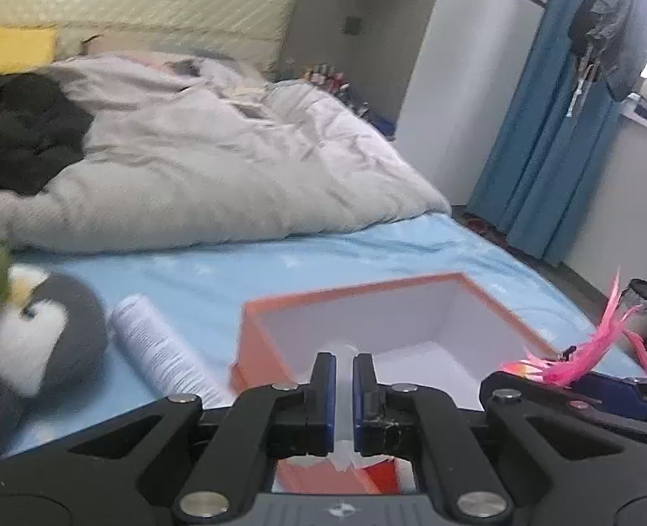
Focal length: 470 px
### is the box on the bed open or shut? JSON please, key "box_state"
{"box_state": "open"}

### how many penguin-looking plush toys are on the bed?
just one

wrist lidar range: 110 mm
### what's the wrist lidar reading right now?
110 mm

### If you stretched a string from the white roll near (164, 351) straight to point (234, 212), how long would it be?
11.7 inches.

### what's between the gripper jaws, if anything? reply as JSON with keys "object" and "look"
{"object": "unclear", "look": "thin, whitish, translucent"}

